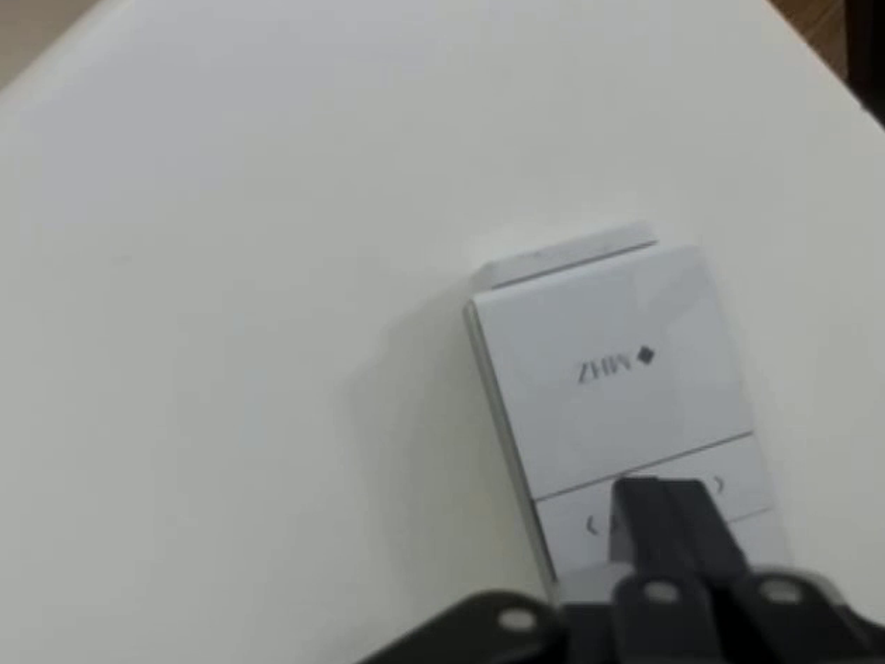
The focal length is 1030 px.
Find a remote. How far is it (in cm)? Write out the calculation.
Position in the image: (618, 381)
Opposite edges: (504, 448), (744, 383)
Span in the image = √((744 − 504)² + (448 − 383)²) = 249 px
Actual span ≈ 4.4 cm
Distance from the camera = focal length × actual span ÷ span in the image = 1030 × 4.4 ÷ 249 = 18.2 cm
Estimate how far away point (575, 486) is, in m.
0.176
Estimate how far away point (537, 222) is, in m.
0.191
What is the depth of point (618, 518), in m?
0.160
